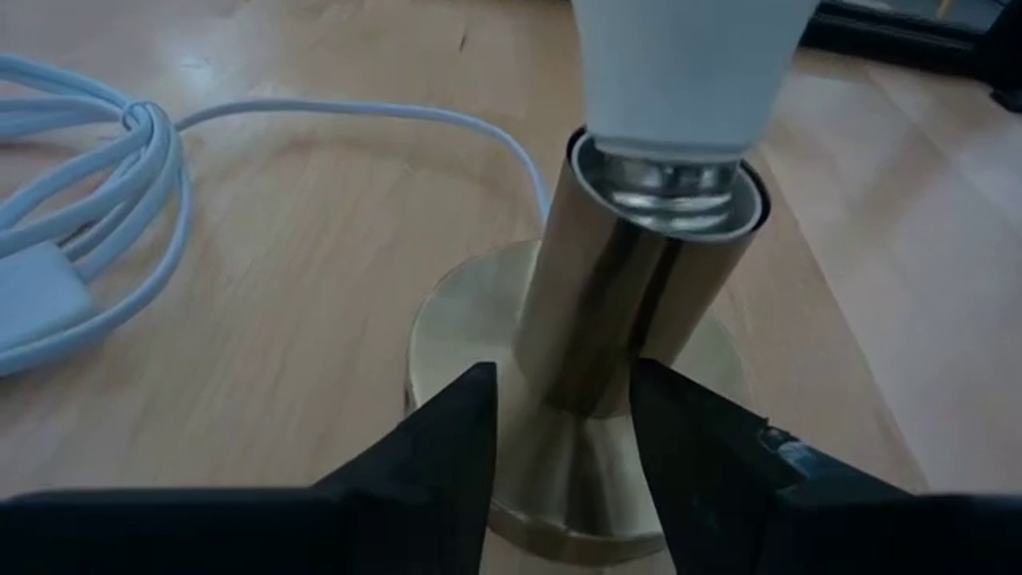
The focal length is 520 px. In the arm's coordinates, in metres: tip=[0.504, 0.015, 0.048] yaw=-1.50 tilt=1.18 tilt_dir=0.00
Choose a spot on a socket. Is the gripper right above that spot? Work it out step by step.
Socket: pixel (631, 344)
Spot straight below the gripper: (562, 382)
Offset right in the picture ~ 0.012 m
Offset up in the picture ~ 0.002 m
Picture right, in the arm's axes = (cos(yaw), sin(yaw)) = (cos(-1.50), sin(-1.50)) = (0.071, -0.997)
Picture up, in the arm's axes = (-sin(yaw), cos(yaw)) = (0.997, 0.071)
Move = offset right * picture right + offset up * picture up = 0.012 * (0.071, -0.997) + 0.002 * (0.997, 0.071) = (0.003, -0.012) m
New position = tip + move = (0.504, 0.015) + (0.003, -0.012) = (0.507, 0.003) m
Distance to move = sqrt(0.003**2 + (-0.012)**2) = 0.012 m
Lined up (within 0.02 m)? 0.012 < 0.02, so yes
